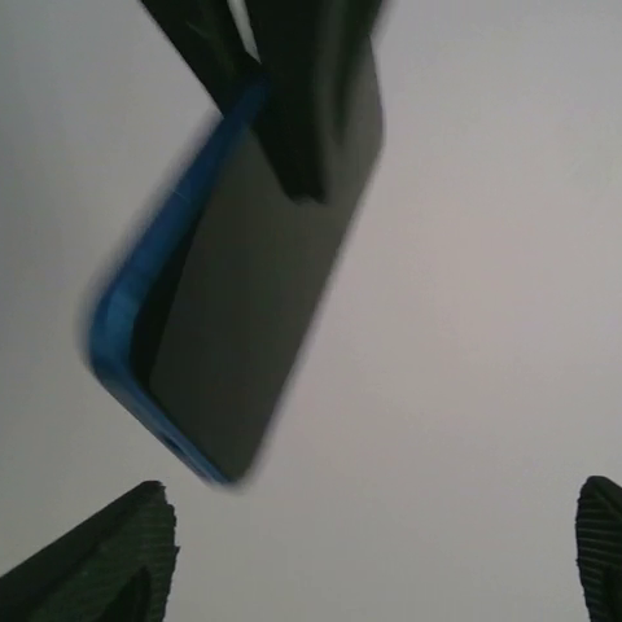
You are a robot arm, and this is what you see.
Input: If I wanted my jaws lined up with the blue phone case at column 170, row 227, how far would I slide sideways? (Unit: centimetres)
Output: left: 3.8 cm
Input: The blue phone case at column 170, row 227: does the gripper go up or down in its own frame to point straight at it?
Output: up
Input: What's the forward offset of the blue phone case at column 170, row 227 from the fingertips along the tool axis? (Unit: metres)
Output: about 0.023 m
